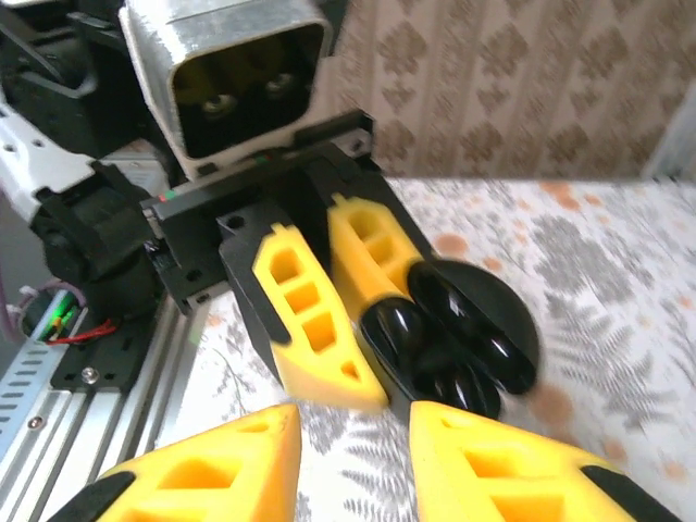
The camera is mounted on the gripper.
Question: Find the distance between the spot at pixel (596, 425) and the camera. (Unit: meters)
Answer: 0.357 meters

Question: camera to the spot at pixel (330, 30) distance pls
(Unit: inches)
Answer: 4.1 inches

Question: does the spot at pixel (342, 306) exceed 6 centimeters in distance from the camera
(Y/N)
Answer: Y

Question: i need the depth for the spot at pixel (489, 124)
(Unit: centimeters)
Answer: 65.9 centimeters

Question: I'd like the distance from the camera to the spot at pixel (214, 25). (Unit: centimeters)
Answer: 9.0 centimeters

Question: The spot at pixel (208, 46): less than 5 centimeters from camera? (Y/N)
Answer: N

